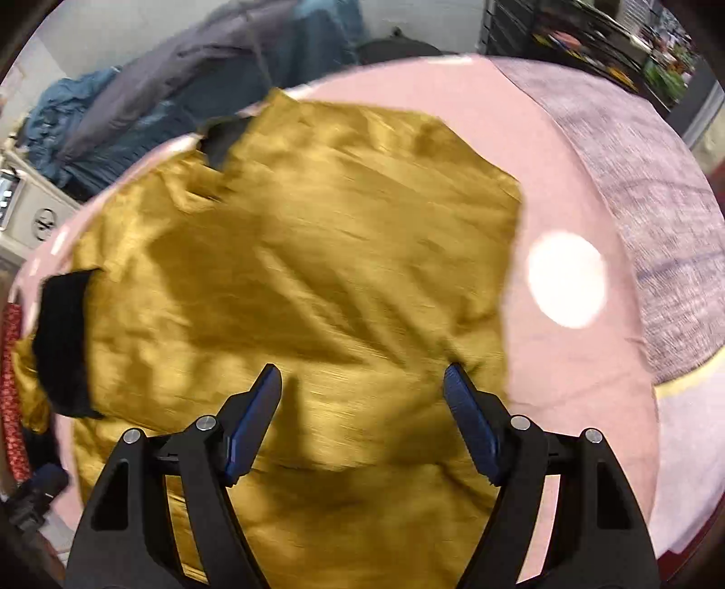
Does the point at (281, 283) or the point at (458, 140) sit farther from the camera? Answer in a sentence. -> Depth comparison of the point at (281, 283) and the point at (458, 140): the farther is the point at (458, 140).
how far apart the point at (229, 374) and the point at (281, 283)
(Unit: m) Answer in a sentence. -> The point at (281, 283) lies at a distance from the point at (229, 374) of about 0.064 meters.
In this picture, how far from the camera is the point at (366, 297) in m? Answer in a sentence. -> The z-distance from the camera to the point at (366, 297) is 0.154 meters.
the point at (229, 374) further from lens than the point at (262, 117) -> no
